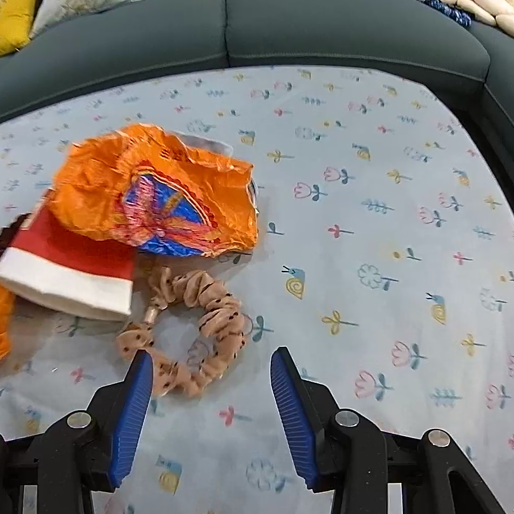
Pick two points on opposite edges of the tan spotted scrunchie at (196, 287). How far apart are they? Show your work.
Real size ~ 7.3 cm
Edge pixels: (153, 392), (214, 278)
Size in the image = sqrt((214 - 153)**2 + (392 - 278)**2) = 129 px
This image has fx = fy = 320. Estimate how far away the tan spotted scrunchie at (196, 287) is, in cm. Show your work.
Depth = focal length * real size / size in the image = 320 * 7.3 / 129 = 18.1 cm
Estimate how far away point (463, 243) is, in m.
0.18
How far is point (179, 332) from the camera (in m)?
0.19
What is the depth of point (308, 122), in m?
0.26
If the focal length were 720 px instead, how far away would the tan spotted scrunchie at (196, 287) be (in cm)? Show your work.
Depth = focal length * real size / size in the image = 720 * 7.3 / 129 = 40.7 cm
